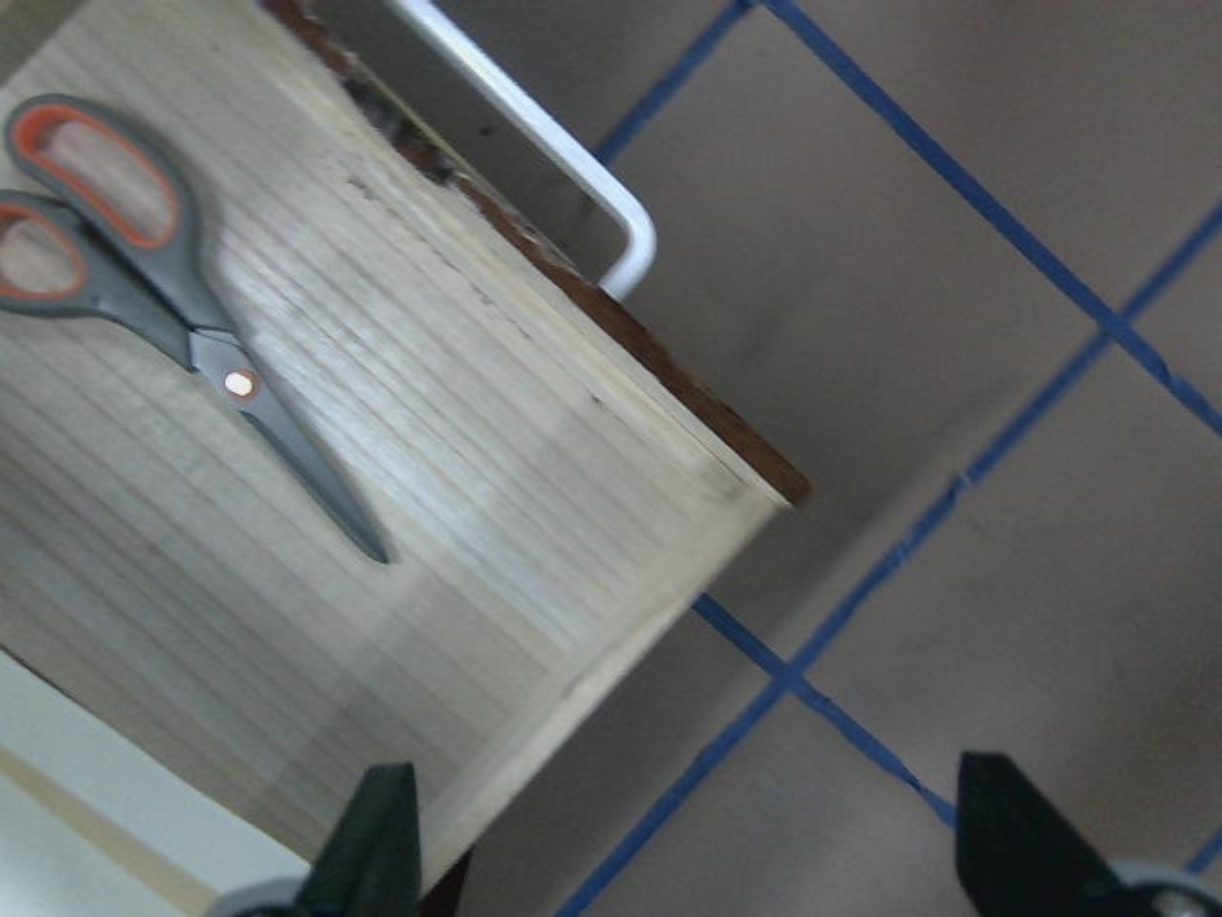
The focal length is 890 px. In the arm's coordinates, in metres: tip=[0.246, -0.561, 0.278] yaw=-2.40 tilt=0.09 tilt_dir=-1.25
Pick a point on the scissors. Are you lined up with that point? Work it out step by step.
Scissors: pixel (107, 253)
Going straight down, the gripper lands at: (637, 614)
Error right in the picture ≈ -0.180 m
Error up in the picture ≈ 0.128 m
Picture right, in the arm's axes = (cos(yaw), sin(yaw)) = (cos(-2.40), sin(-2.40)) = (-0.737, -0.675)
Picture up, in the arm's axes = (-sin(yaw), cos(yaw)) = (0.675, -0.737)
Move = error right * picture right + error up * picture up = -0.180 * (-0.737, -0.675) + 0.128 * (0.675, -0.737) = (0.219, 0.027) m
Goal = tip + move = (0.246, -0.561) + (0.219, 0.027) = (0.465, -0.534) m
Length of the move = sqrt(0.219^2 + 0.027^2) = 0.221 m
Lined up (within 0.02 m)? 0.221 >= 0.02, so no
